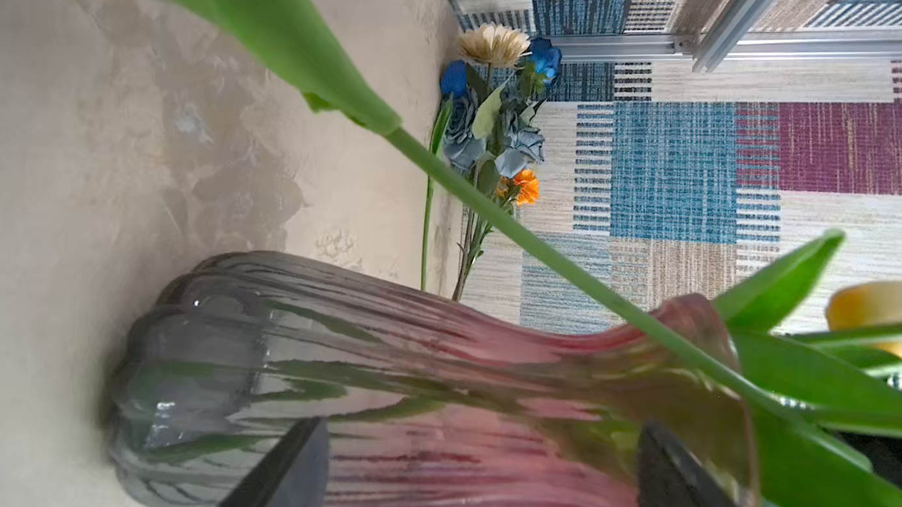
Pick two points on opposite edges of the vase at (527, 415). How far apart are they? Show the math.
True span ~ 21.2 cm
Opposite edges: (114, 376), (750, 437)
Span in pixels = sqrt((750 - 114)**2 + (437 - 376)**2) = 639 px
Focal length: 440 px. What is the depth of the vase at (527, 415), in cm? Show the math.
Depth = focal length * true span / span in pixels = 440 * 21.2 / 639 = 14.6 cm
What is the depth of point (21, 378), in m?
0.136
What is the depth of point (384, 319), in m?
0.170
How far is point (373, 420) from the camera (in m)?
0.146
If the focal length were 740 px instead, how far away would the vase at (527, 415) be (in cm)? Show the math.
Depth = focal length * true span / span in pixels = 740 * 21.2 / 639 = 24.6 cm
